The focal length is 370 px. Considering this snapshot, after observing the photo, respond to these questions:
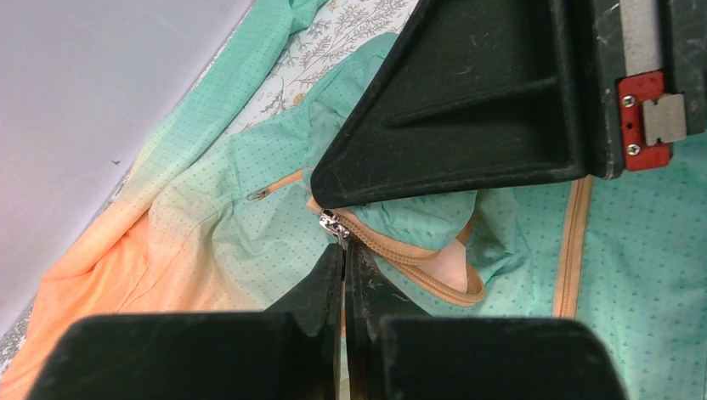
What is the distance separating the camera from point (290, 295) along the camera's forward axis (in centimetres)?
9.0

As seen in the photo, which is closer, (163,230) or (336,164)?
(336,164)

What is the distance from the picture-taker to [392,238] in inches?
5.26

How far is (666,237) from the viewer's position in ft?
0.639

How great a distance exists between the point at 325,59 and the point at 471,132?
323 millimetres

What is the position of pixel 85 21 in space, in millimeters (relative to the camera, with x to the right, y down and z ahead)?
(-289, -193, 394)

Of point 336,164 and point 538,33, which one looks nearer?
point 538,33

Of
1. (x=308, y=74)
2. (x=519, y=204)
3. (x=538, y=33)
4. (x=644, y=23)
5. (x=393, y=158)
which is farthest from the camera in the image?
(x=308, y=74)

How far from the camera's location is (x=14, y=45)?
35.7cm

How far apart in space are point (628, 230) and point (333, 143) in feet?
0.613

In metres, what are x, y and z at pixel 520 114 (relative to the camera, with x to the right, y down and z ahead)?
(0.046, -0.024, 0.101)

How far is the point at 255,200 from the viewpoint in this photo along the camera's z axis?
0.334m

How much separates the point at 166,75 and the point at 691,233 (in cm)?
54.3

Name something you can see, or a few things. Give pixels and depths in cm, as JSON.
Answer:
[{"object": "orange zipper", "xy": [419, 256], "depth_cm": 14.0}]

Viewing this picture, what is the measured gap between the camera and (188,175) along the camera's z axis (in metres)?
0.324

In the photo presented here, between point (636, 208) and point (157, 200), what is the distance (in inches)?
13.78

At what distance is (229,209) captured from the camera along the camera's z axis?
33.6cm

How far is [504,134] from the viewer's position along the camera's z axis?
10.3cm
